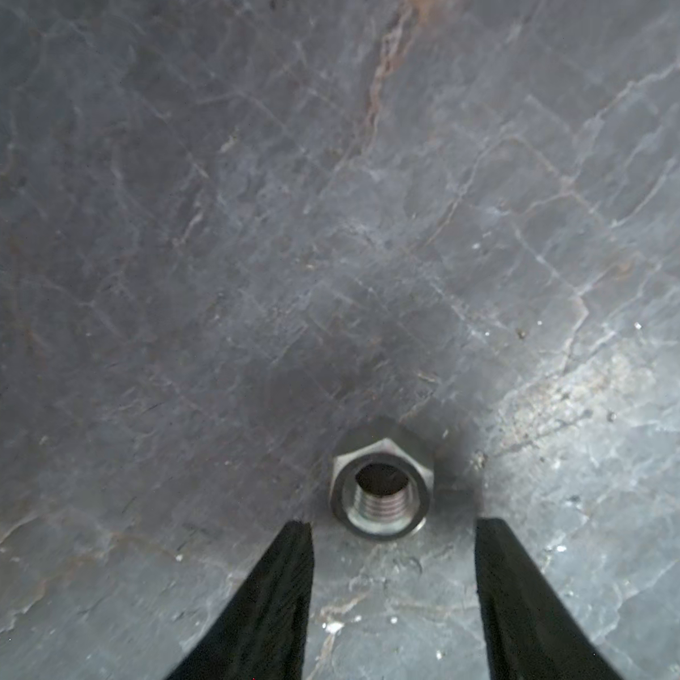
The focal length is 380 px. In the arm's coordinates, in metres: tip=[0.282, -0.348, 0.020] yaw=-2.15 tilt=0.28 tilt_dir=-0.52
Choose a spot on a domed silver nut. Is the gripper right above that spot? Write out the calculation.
Domed silver nut: at (383, 463)
Going straight down, the gripper lands at: (386, 537)
Gap right in the picture ≈ -0.001 m
Gap up in the picture ≈ 0.018 m
Picture right, in the arm's axes = (cos(yaw), sin(yaw)) = (cos(-2.15), sin(-2.15)) = (-0.547, -0.837)
Picture up, in the arm's axes = (-sin(yaw), cos(yaw)) = (0.837, -0.547)
Move = gap right × picture right + gap up × picture up = -0.001 × (-0.547, -0.837) + 0.018 × (0.837, -0.547) = (0.016, -0.009) m
New position = tip + move = (0.282, -0.348) + (0.016, -0.009) = (0.298, -0.357) m
Distance to move = √(0.016² + (-0.009)²) = 0.018 m
Lined up (within 0.02 m)? 0.018 < 0.02, so yes
